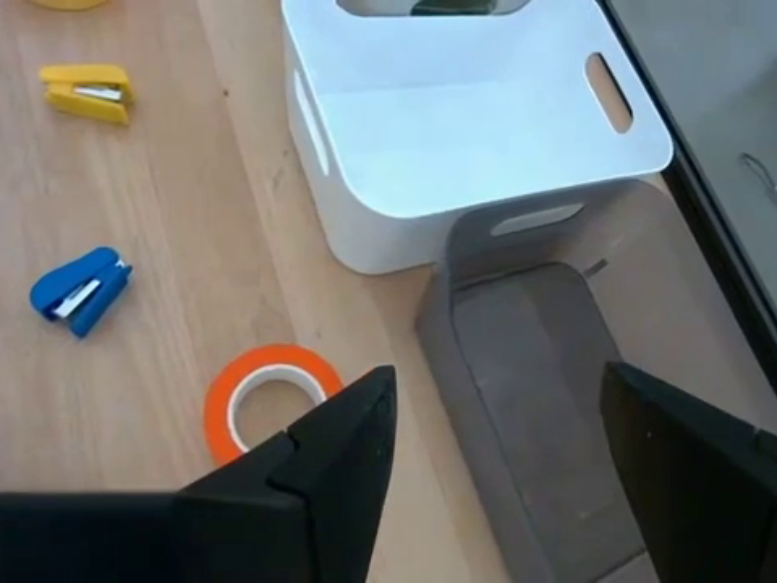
[request] To shift a zoomed-in viewing window from the orange tape roll at pixel [288, 363] over to the stapler at pixel [76, 290], would the window move right or left?
[reply] left
[request] To shift a digital zoom from framing the orange tape roll at pixel [288, 363] to framing the stapler at pixel [76, 290], which horizontal direction must the view pan in the image, left or right?
[reply] left
